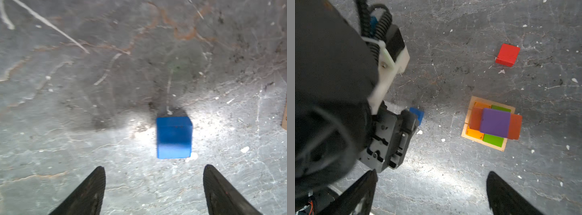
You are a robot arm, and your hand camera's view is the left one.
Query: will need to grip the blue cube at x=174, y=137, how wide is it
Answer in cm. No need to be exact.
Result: 3 centimeters
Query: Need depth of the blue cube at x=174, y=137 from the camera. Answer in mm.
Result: 109 millimeters or so.
